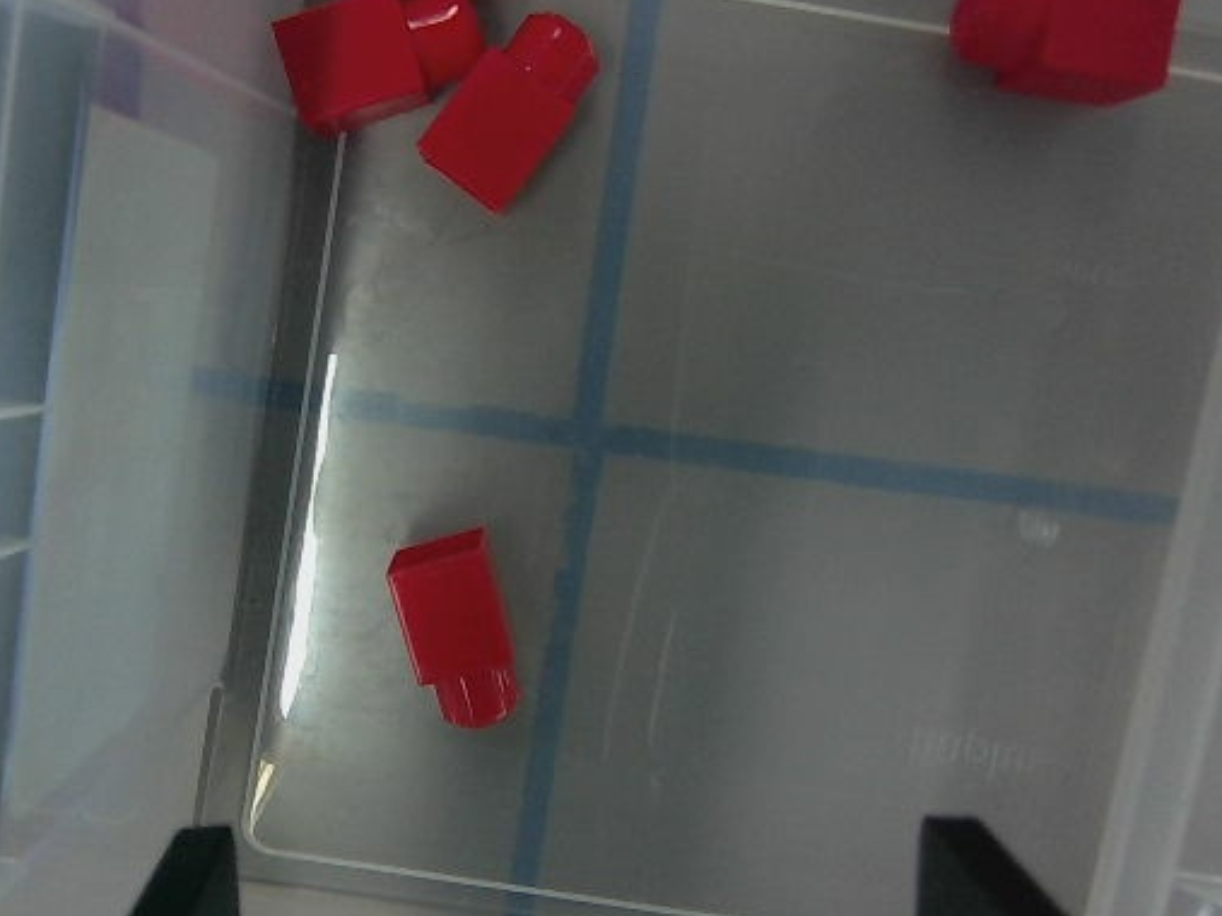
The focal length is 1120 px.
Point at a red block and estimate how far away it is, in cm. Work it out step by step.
Location: (442, 582)
Edges: (432, 539), (479, 727)
Span in pixels = √((479 - 432)² + (727 - 539)²) = 194 px
Physical span ≈ 6.0 cm
Distance = focal length × physical span / span in pixels = 1120 × 6.0 / 194 = 34.6 cm
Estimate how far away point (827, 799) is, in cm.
38.1
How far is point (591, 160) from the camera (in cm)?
35.4
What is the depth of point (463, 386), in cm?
36.4
